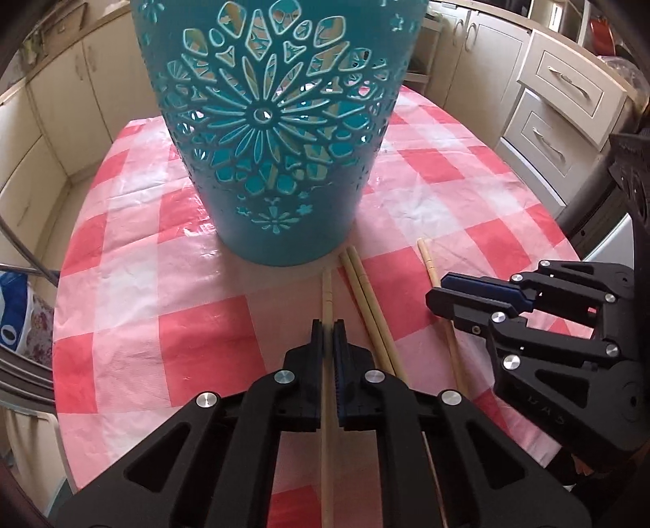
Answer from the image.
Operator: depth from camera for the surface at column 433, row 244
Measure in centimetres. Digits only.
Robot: 16.7
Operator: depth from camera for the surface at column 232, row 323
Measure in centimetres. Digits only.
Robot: 12.6
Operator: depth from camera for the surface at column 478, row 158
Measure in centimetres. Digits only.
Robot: 24.8
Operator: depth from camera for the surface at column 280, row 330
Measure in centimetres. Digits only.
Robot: 12.7
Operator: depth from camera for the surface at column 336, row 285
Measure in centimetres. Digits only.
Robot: 14.4
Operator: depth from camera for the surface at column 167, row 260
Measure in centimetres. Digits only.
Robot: 14.2
